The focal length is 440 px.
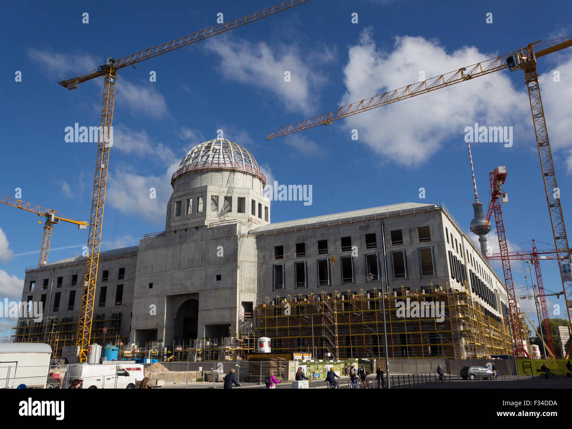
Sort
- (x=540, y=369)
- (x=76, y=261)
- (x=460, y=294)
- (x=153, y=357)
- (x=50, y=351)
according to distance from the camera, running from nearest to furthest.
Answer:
(x=50, y=351) < (x=540, y=369) < (x=460, y=294) < (x=153, y=357) < (x=76, y=261)

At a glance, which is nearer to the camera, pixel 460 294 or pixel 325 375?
pixel 325 375

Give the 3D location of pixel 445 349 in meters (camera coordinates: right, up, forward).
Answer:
(16.92, -14.33, 46.92)

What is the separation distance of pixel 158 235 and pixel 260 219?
15773 millimetres

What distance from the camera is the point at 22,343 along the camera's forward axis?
30159mm

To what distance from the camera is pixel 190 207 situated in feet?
220

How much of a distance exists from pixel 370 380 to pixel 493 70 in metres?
49.8

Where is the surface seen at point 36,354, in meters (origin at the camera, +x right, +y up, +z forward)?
(-16.30, -9.17, 29.07)

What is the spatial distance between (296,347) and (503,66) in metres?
49.7

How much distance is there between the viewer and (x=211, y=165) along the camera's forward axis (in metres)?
68.3

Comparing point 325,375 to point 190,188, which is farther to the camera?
point 190,188

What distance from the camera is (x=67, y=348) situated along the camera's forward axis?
63046 millimetres

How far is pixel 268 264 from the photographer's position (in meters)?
60.0

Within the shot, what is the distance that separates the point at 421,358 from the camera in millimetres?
46465

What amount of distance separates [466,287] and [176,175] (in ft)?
150

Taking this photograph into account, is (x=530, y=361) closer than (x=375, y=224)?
Yes

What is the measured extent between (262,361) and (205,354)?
16197 mm

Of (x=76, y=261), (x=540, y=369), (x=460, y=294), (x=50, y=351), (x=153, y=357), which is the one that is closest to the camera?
(x=50, y=351)

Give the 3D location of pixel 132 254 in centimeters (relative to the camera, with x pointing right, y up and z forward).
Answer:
(-2474, -648, 7168)

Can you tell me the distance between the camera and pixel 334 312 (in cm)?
5250

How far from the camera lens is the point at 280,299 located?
5719 cm

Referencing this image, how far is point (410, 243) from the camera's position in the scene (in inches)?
2078

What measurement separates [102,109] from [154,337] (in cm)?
3573
